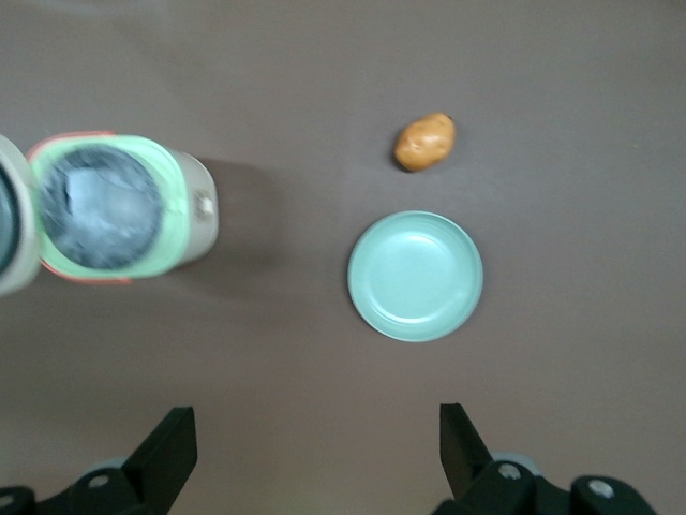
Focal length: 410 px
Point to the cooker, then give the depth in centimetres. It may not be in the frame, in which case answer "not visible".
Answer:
column 118, row 209, 45cm
